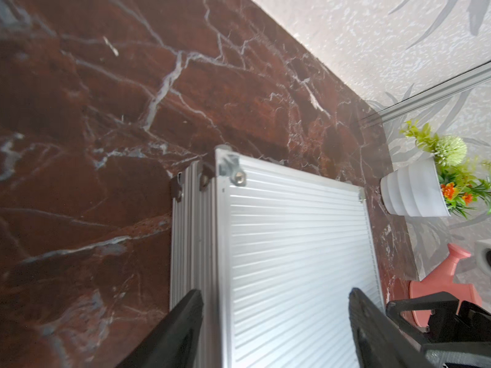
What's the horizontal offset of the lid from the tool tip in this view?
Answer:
Looks like 1.8 centimetres to the right.
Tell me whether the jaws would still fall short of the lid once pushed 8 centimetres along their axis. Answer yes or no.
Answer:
no
